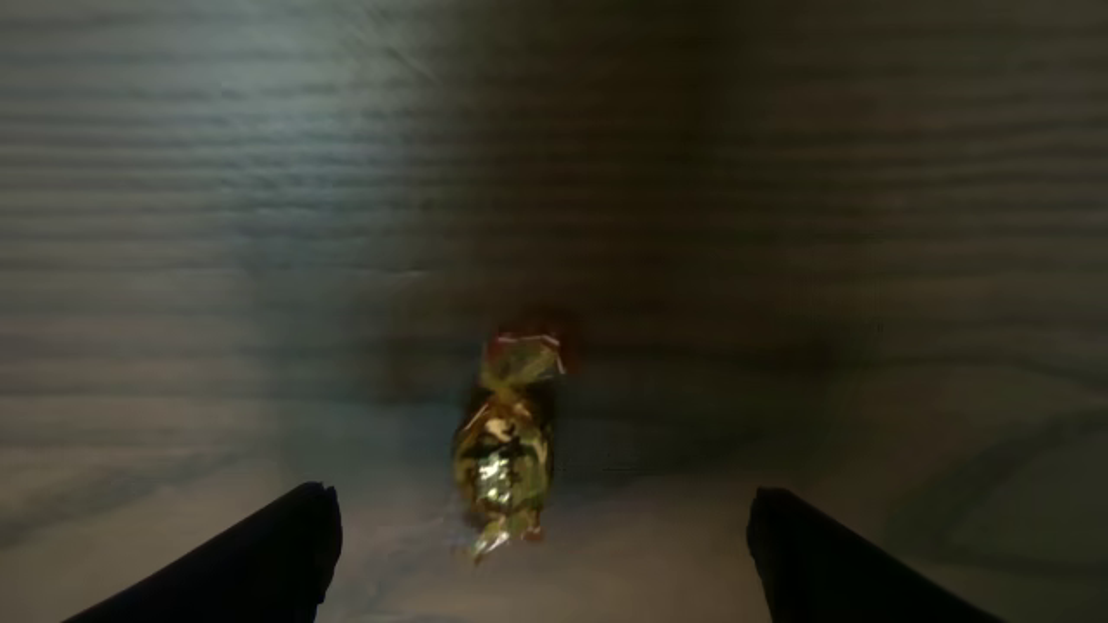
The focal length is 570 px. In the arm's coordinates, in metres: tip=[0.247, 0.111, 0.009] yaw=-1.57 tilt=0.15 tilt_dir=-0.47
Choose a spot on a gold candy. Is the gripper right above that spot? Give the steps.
Gold candy: pixel (504, 445)
Where the gripper would land: (548, 445)
Offset right in the picture ≈ -0.008 m
Offset up in the picture ≈ 0.000 m
Picture right, in the arm's axes = (cos(yaw), sin(yaw)) = (cos(-1.57), sin(-1.57)) = (0.001, -1.000)
Picture up, in the arm's axes = (-sin(yaw), cos(yaw)) = (1.000, 0.001)
Move = offset right · picture right + offset up · picture up = -0.008 · (0.001, -1.000) + 0.000 · (1.000, 0.001) = (0.000, 0.008) m
New position = tip + move = (0.247, 0.111) + (0.000, 0.008) = (0.247, 0.119) m
Length of the move = √(0.000² + 0.008²) = 0.008 m
Lined up (within 0.02 m)? 0.008 < 0.02, so yes
